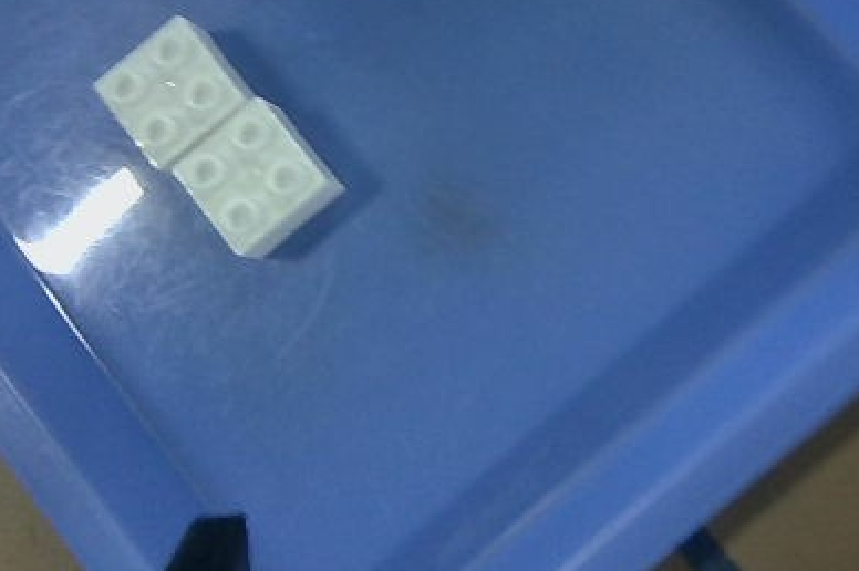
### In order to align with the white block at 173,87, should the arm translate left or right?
left

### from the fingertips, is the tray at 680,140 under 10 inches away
yes

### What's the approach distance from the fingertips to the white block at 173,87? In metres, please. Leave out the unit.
0.131

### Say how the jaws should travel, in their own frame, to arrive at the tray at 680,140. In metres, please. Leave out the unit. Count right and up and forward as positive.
(0.042, 0.052, 0.131)

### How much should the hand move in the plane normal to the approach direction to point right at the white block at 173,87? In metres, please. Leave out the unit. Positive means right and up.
(-0.098, 0.066)

